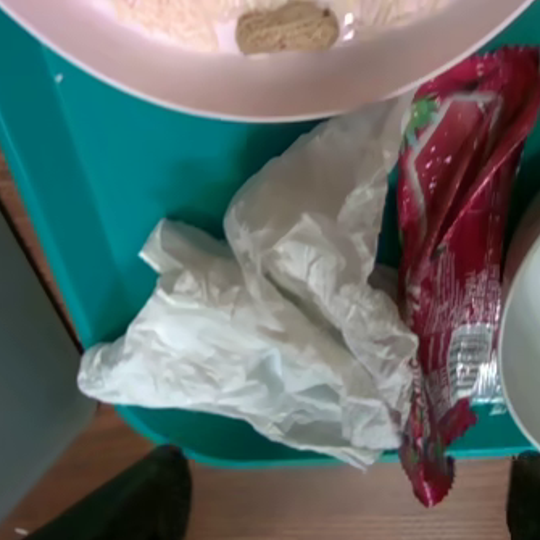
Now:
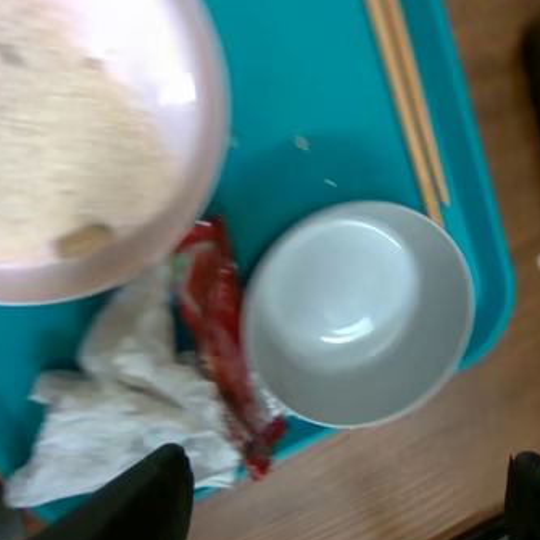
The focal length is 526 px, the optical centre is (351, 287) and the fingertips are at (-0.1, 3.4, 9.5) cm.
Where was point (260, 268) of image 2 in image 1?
out of view
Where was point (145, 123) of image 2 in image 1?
out of view
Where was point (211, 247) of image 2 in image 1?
[491, 103]
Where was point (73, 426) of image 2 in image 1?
[184, 317]
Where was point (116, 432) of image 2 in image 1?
[241, 346]
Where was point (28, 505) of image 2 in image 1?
[99, 397]
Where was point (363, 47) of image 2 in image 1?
out of view
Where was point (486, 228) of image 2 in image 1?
out of view
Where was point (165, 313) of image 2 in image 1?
[383, 195]
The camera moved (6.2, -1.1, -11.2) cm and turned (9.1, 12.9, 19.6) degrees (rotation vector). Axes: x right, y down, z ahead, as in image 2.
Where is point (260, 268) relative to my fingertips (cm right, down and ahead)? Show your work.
Same point in image 1: out of view, so can't triangulate
Estimated depth ~ 25.1 cm
Right of the camera = (x - centre x) * depth / focal length = (260 - 351) * 25.1 / 526 = -4.3 cm
Down from the camera = (y - centre y) * depth / focal length = (268 - 287) * 25.1 / 526 = -0.9 cm
From the fingertips = (right, down, depth) - fingertips = (-4.3, -0.9, 25.1) - (-0.1, 3.4, 9.5) = (-4.2, -4.3, 15.6) cm
If I closed now, would that point be between the fingertips? no
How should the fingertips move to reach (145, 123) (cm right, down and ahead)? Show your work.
Same point in image 1: out of view, so can't triangulate
Estimated depth ~ 24.9 cm
Right of the camera = (x - centre x) * depth / focal length = (145 - 351) * 24.9 / 526 = -9.8 cm
Down from the camera = (y - centre y) * depth / focal length = (123 - 287) * 24.9 / 526 = -7.8 cm
From the fingertips = (right, down, depth) - fingertips = (-9.8, -7.8, 24.9) - (-0.1, 3.4, 9.5) = (-9.7, -11.2, 15.4) cm
If I closed now, would that point be between the fingertips? no
